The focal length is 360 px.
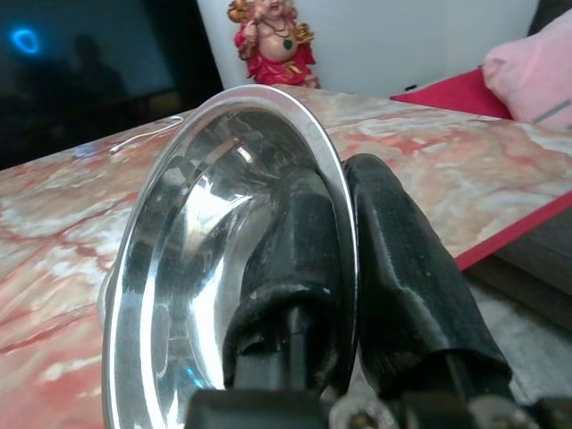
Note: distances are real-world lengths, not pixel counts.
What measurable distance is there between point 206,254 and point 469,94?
926 millimetres

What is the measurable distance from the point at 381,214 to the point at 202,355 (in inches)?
5.23

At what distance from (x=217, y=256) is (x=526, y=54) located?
3.108ft

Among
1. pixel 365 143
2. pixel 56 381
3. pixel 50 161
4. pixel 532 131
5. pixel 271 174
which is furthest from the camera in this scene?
pixel 50 161

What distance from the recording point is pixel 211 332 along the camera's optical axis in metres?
0.168

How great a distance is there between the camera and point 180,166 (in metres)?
0.177

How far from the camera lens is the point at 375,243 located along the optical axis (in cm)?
6.4

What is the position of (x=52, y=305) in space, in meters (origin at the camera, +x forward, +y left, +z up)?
(0.299, 0.193, -0.079)

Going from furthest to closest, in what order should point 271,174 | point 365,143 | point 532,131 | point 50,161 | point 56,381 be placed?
point 50,161 > point 365,143 > point 532,131 > point 56,381 > point 271,174

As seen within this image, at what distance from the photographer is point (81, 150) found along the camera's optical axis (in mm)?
755

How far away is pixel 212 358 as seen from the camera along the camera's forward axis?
6.43 inches

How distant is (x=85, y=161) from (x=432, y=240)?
0.743 m

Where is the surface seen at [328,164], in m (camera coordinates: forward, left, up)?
(0.082, -0.010, 0.010)

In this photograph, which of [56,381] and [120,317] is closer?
[120,317]

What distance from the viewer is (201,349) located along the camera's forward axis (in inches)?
6.60

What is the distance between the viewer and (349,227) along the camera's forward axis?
7.1cm

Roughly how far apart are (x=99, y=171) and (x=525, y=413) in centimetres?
66.2

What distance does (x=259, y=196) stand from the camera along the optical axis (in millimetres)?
165

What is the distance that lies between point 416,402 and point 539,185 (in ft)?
1.108

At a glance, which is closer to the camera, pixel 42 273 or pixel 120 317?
pixel 120 317

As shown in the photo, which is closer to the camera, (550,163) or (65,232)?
(550,163)

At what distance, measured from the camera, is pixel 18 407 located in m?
0.212

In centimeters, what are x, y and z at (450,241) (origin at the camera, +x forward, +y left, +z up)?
(27.7, -13.0, -2.4)
